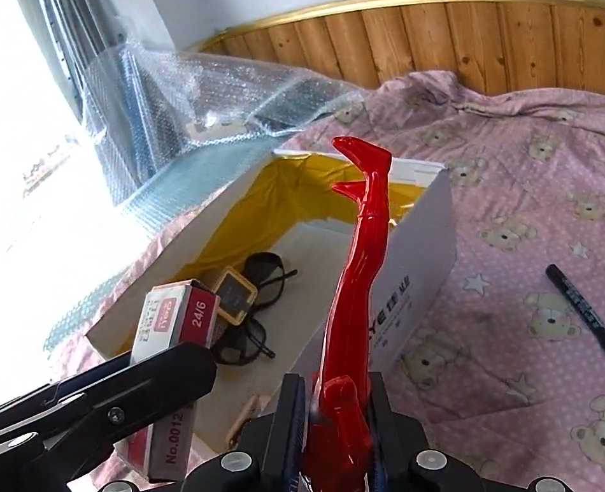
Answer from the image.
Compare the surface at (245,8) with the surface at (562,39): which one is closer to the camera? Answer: surface at (562,39)
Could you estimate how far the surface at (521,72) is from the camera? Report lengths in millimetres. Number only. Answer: 537
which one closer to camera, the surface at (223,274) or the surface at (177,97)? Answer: surface at (223,274)
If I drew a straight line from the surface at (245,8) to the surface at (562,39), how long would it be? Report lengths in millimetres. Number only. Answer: 717
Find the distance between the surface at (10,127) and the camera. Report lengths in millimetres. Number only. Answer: 1202
